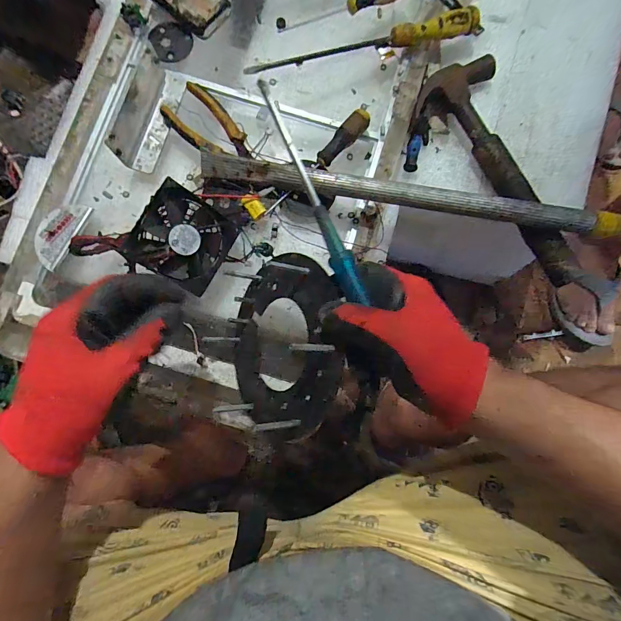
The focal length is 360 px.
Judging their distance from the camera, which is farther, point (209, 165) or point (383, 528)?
point (209, 165)

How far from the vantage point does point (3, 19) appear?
768 mm

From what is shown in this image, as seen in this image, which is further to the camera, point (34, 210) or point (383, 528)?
point (34, 210)

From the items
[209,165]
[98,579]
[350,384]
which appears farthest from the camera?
[350,384]

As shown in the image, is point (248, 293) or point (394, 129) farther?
point (394, 129)

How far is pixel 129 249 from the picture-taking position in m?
0.367

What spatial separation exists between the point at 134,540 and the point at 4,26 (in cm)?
105.7

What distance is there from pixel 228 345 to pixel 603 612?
1.291 ft

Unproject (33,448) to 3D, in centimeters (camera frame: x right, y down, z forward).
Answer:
(-17.5, 8.7, 22.7)

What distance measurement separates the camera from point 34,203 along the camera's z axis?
43.3cm

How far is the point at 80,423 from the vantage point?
23.8 centimetres

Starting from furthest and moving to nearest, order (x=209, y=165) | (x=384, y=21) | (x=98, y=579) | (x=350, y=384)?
(x=350, y=384), (x=384, y=21), (x=209, y=165), (x=98, y=579)

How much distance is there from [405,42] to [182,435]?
712 millimetres

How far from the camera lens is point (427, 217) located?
66.4 cm

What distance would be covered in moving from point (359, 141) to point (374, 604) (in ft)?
1.532

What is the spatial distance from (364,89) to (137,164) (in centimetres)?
30.0

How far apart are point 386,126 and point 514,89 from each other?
174 millimetres

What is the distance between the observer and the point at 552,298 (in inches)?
27.75

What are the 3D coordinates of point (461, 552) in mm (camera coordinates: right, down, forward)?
(127, 204, 304)

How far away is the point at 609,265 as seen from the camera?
65.2 cm

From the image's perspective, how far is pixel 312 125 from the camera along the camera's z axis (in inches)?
17.98

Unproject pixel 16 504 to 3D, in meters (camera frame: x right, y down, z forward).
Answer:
(-0.188, 0.124, 0.229)

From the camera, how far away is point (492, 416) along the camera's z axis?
24.0 cm
